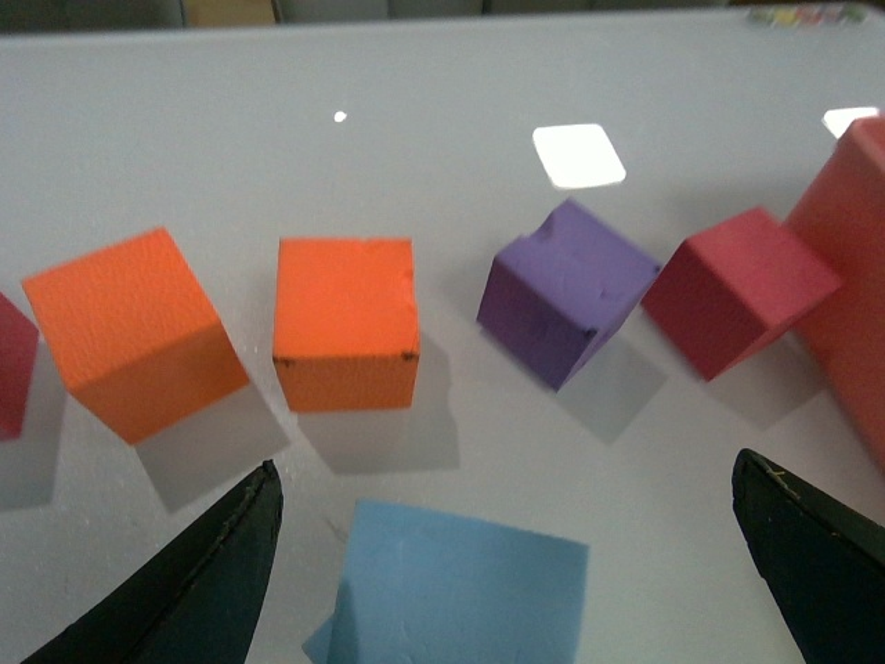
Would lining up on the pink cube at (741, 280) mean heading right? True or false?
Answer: true
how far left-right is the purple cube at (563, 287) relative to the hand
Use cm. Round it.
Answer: 5 to the right
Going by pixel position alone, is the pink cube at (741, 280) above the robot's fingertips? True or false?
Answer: true
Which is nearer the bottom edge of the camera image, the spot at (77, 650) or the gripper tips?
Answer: the spot at (77, 650)
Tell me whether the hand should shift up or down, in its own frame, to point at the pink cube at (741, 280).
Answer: down
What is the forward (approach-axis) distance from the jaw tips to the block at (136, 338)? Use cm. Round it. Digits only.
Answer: 11
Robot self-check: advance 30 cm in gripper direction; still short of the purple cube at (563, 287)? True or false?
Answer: false
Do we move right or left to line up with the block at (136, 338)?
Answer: left
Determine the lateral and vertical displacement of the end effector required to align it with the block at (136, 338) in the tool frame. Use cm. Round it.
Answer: 13 to the left, 4 down
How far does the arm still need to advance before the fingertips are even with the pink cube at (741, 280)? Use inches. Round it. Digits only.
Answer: 6
